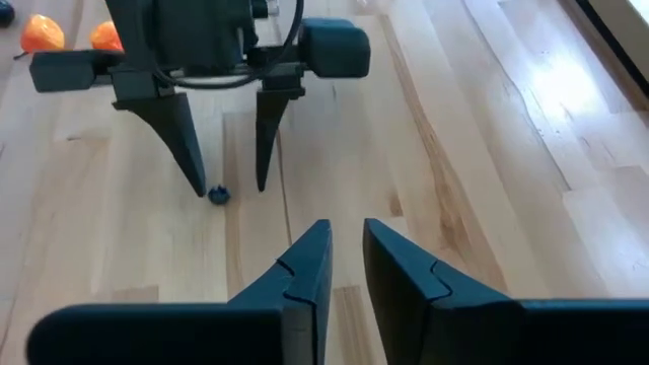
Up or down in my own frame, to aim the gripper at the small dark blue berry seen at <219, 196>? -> Down
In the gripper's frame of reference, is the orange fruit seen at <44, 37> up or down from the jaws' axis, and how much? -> Up by 72 mm
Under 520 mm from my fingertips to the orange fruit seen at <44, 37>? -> Yes
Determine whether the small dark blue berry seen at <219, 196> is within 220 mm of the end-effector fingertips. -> Yes
